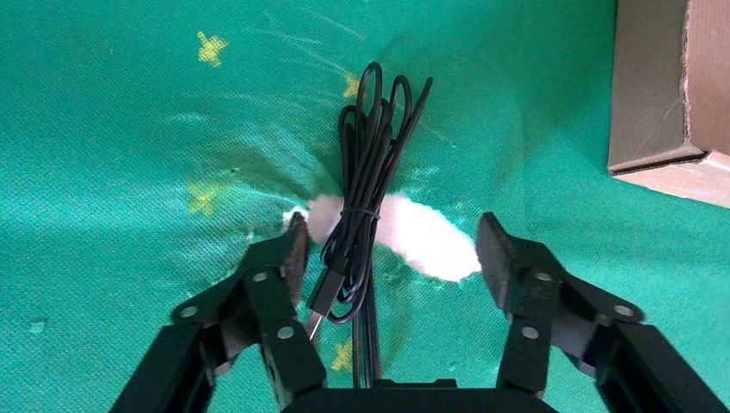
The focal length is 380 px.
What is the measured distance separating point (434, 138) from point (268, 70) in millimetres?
84

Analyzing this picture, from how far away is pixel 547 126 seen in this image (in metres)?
0.203

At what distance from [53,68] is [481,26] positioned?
0.196m

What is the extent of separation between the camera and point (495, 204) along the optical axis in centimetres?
18.9

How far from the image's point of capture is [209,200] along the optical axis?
0.506 feet

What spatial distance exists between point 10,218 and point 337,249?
12.0cm

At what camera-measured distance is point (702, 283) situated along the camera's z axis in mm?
220

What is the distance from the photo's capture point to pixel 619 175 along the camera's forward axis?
0.207m

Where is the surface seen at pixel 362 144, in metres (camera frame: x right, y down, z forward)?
(-0.002, -0.030, 0.169)

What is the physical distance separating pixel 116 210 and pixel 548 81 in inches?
8.66

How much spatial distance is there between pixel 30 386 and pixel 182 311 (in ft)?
0.282

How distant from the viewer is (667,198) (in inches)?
8.68

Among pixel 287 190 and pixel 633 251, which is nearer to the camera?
pixel 287 190

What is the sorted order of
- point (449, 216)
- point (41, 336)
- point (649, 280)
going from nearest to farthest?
point (41, 336) < point (449, 216) < point (649, 280)

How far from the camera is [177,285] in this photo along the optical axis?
14.8 centimetres

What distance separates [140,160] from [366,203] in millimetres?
93

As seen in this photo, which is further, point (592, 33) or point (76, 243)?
point (592, 33)

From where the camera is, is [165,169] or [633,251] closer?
[165,169]

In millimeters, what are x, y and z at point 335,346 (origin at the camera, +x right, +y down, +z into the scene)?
(-14, 58, 161)

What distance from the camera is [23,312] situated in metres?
0.134

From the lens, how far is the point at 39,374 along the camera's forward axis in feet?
0.437

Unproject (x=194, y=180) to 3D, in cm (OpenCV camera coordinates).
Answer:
(-7.1, -1.2, 15.4)

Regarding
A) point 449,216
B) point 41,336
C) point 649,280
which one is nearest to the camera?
point 41,336
